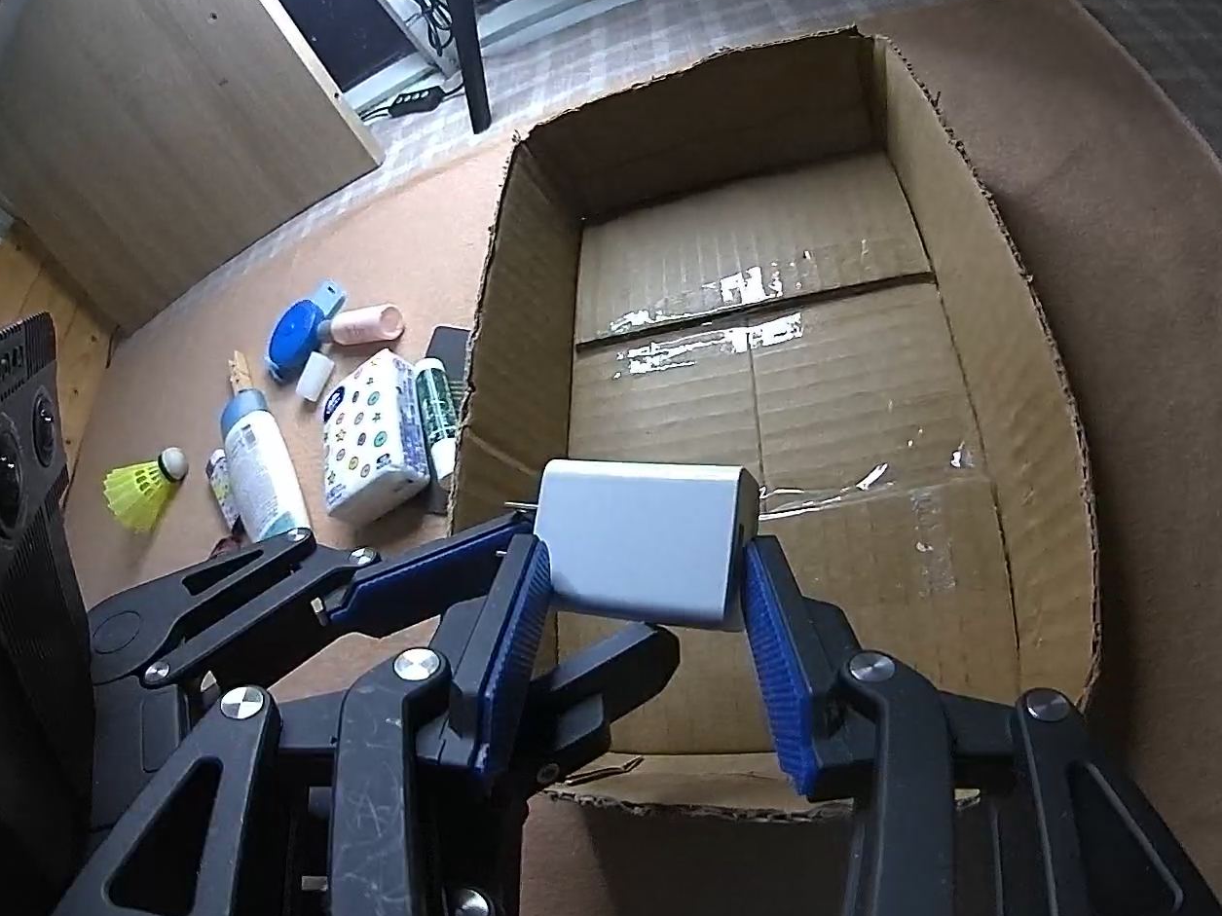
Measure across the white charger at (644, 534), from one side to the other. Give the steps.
Physical span ≈ 3.4 cm
Opposite edges: (635, 620), (652, 463)
Apparent span = √((652 - 635)² + (620 - 463)²) = 158 px
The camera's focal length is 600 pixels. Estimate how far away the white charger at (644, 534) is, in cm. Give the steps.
Distance from the camera = focal length × physical span / apparent span = 600 × 3.4 / 158 = 12.9 cm
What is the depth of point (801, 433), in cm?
21.3
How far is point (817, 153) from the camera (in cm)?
26.3
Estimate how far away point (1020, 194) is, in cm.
22.0
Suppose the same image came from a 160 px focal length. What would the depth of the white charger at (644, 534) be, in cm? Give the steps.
Distance from the camera = focal length × physical span / apparent span = 160 × 3.4 / 158 = 3.4 cm
